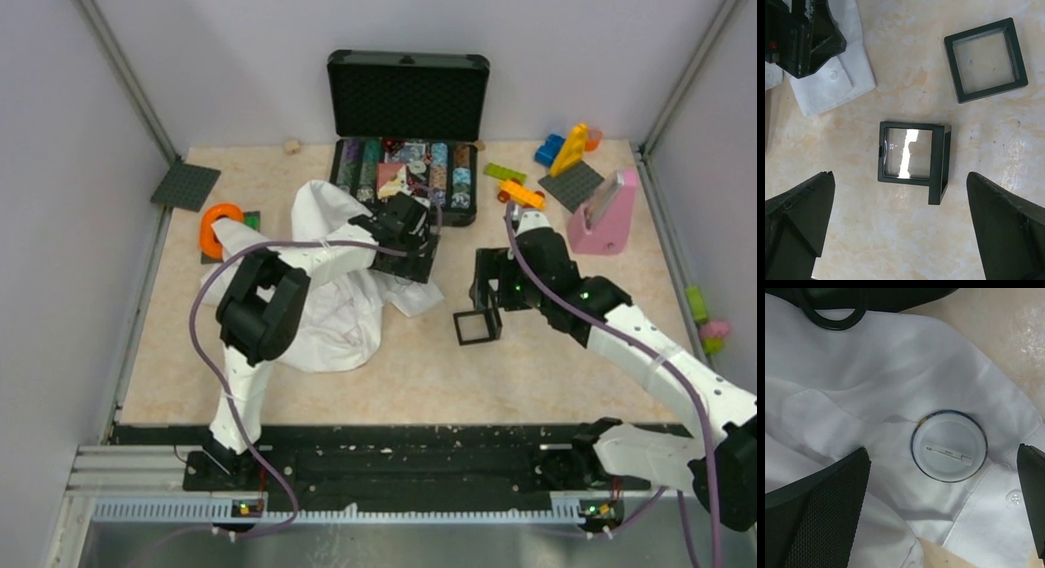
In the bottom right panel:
how much left or right till im lined up with the small white button near x=1015, y=499
Report lengths in cm. Count left as positive.
-4
Tell the distance of the fingers tips to the white shirt near x=769, y=392. Report lengths in cm.
10
How far is the small white button near x=1015, y=499 from me, looking through this camera? Report lengths in cm.
17
